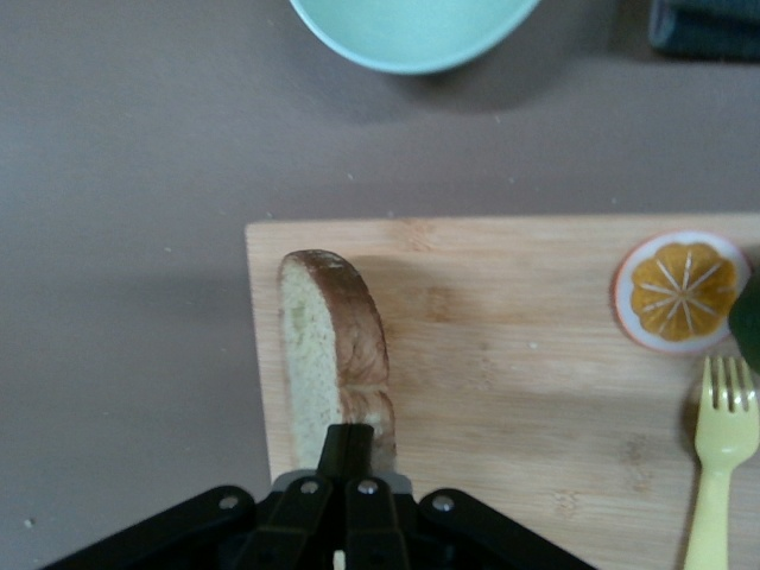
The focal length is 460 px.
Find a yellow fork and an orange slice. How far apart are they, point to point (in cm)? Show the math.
Yellow fork: at (727, 424), depth ≈ 21.2 cm
Orange slice: at (679, 284), depth ≈ 20.9 cm
Gap in the image plane ≈ 7.0 cm
Depth gap = 21.2 − 20.9 = 0.3 cm
Distance = √(gap in the image plane² + depth gap²) = √(7.0² + 0.3²) = 7.0 cm
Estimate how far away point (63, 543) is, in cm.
37.9
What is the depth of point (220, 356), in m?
0.301
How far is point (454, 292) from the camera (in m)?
0.239
